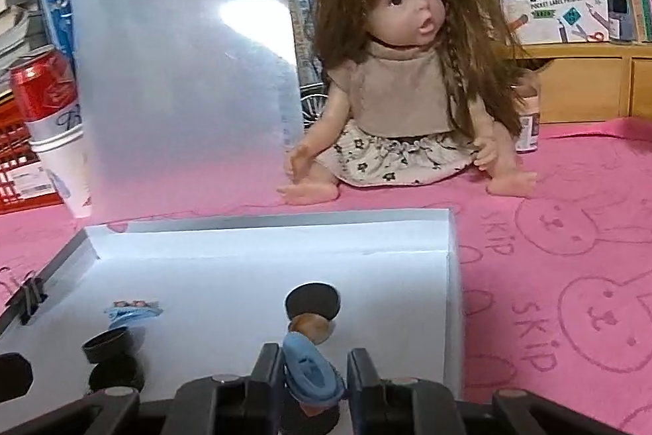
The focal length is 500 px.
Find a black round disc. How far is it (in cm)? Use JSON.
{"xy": [321, 298], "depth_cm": 29.9}
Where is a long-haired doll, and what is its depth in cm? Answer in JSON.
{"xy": [413, 45], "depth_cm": 36.6}
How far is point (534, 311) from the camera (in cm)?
26.7
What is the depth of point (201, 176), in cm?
45.2
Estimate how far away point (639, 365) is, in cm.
21.4
